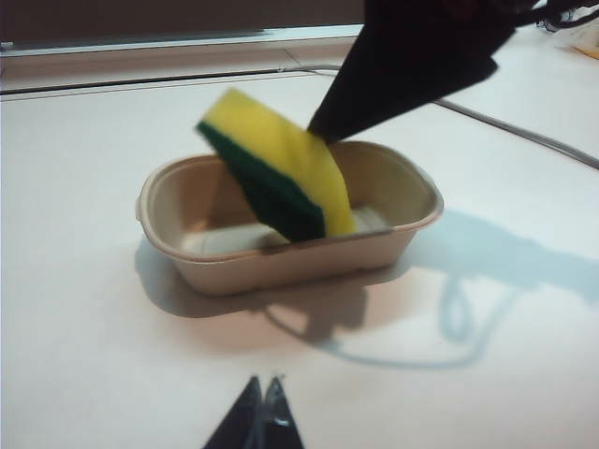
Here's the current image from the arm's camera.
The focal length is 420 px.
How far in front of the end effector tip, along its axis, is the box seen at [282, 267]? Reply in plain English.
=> 0.138 meters ahead.
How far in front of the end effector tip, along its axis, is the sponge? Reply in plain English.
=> 0.129 meters ahead.
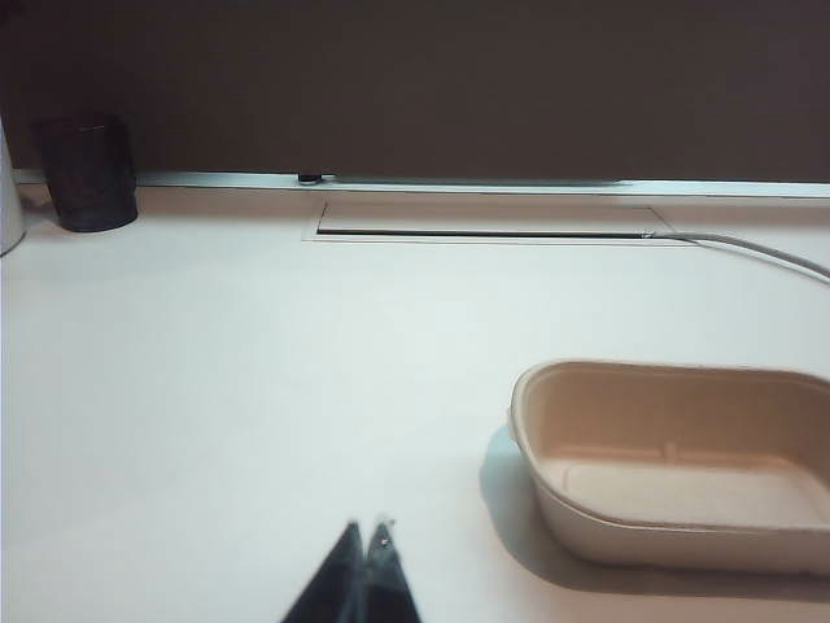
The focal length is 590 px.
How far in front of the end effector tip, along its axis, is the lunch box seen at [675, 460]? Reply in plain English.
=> 0.185 meters ahead.
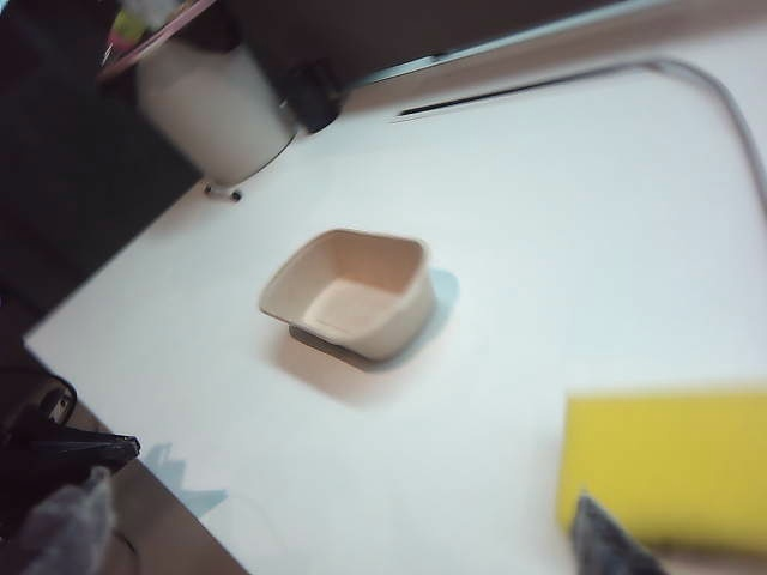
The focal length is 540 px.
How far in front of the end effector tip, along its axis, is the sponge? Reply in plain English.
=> 0.106 meters ahead.
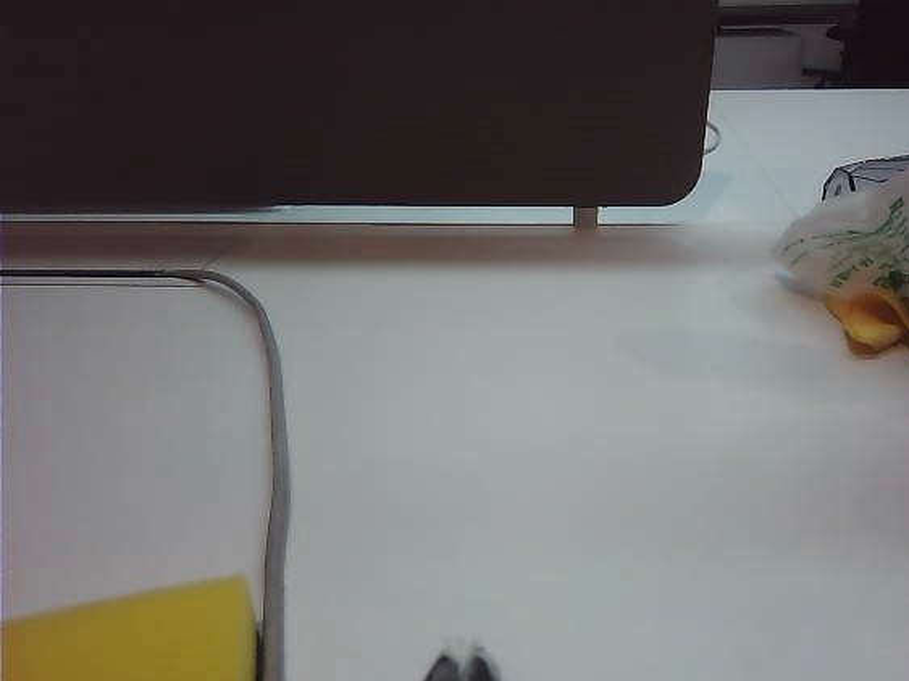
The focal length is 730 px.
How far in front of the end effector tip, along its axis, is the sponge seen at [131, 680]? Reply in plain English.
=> 0.086 meters ahead.
